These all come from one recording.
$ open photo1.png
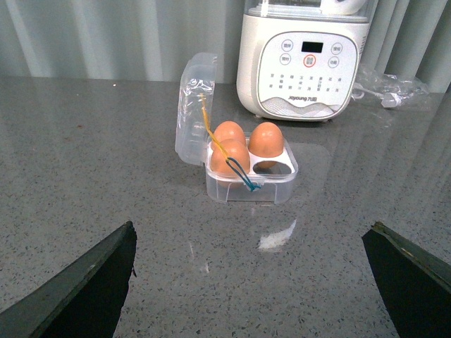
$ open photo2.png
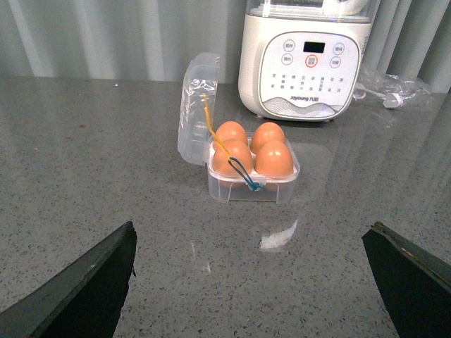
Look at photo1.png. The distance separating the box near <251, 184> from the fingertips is 18.6 cm.
